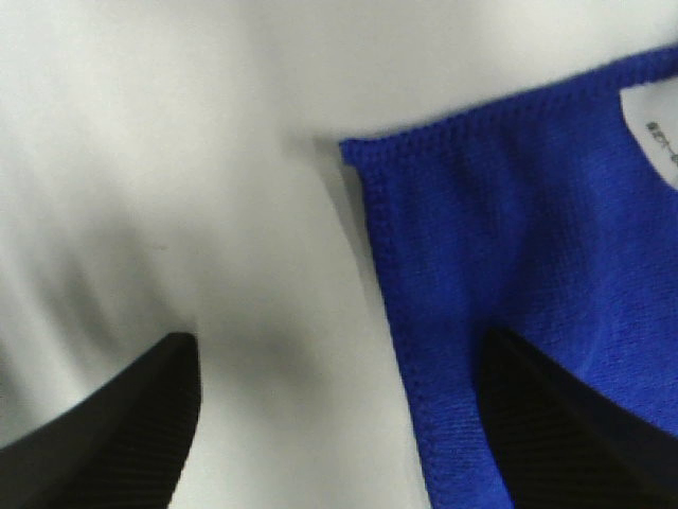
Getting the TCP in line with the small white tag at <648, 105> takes 65 mm right and 58 mm up.
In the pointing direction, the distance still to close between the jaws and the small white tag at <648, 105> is 10 mm.
